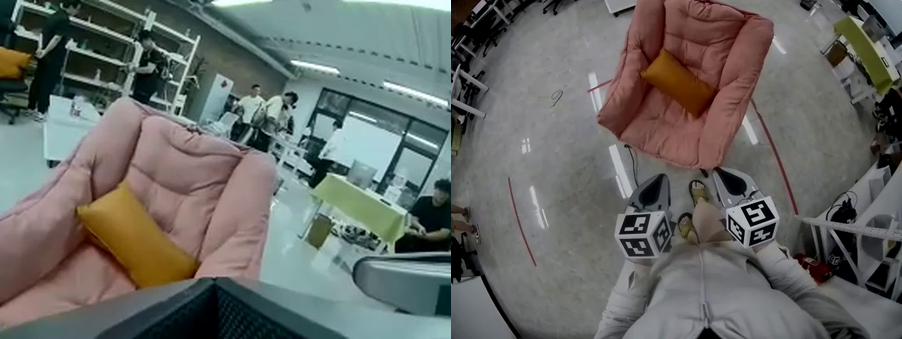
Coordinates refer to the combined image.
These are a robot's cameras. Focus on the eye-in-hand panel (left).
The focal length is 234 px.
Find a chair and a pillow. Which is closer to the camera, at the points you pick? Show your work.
Chair: at (33, 241), depth ~ 43.1 cm
Pillow: at (132, 235), depth ~ 59.8 cm
Comparison: 43.1 < 59.8
Closer to the camera: chair
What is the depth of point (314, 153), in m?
5.66
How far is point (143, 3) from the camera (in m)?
3.74
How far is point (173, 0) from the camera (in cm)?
396.3
